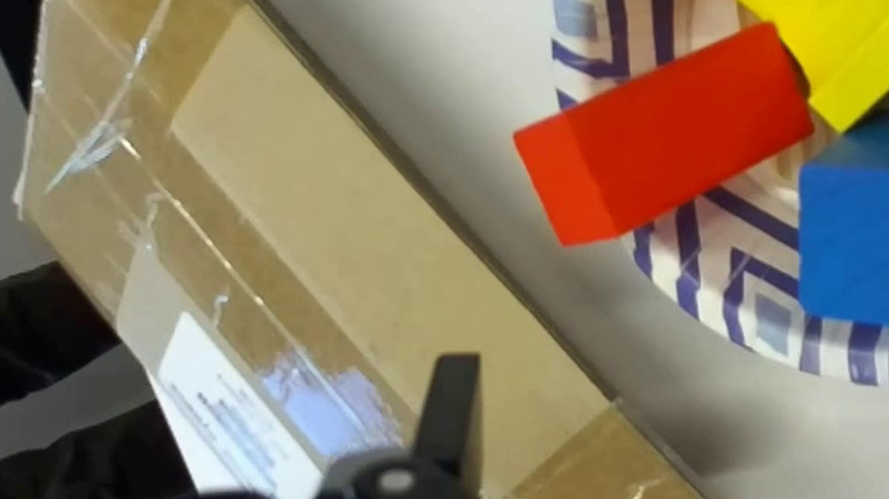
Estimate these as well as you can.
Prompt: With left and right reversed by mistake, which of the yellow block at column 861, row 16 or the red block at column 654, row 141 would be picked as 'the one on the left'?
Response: The yellow block

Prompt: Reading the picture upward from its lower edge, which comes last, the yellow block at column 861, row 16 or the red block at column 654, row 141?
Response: The yellow block

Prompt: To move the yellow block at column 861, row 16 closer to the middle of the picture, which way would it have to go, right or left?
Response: Left

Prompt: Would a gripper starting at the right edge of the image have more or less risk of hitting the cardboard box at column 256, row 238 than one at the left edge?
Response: Less

